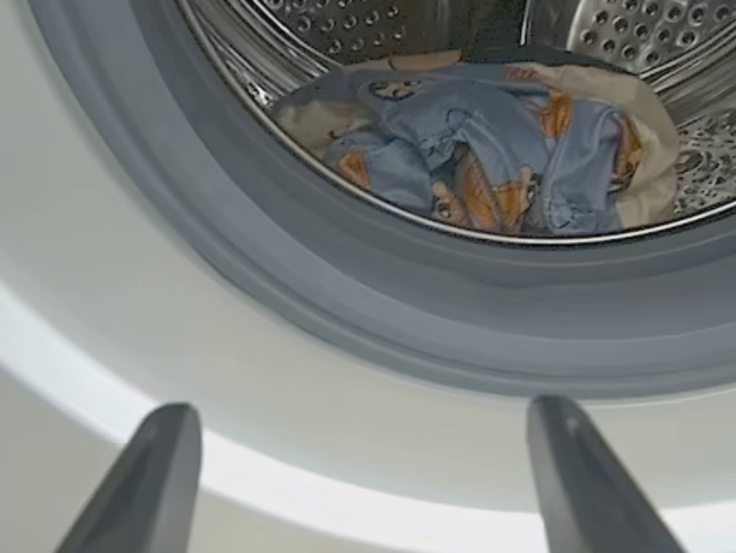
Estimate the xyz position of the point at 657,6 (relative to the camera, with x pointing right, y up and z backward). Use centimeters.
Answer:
(17.7, 16.5, -50.8)

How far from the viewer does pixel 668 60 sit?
20.78 inches

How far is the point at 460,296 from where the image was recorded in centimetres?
28.6

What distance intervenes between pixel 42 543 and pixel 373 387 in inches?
6.10

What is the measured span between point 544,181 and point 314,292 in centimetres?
14.5

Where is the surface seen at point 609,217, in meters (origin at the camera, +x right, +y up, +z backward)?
(0.106, 0.026, -0.365)

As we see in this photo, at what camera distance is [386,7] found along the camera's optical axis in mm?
536

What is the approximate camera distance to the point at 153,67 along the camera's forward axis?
210mm

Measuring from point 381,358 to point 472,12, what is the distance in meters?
0.327

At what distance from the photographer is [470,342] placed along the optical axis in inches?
10.80

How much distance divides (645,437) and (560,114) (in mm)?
142

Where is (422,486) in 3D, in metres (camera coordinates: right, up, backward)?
(0.021, -0.080, -0.317)

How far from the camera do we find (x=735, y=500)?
0.315 meters

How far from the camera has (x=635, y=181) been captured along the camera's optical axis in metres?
0.366

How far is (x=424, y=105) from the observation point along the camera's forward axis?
0.360 metres

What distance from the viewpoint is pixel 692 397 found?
11.29 inches

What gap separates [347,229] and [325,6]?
30.1cm
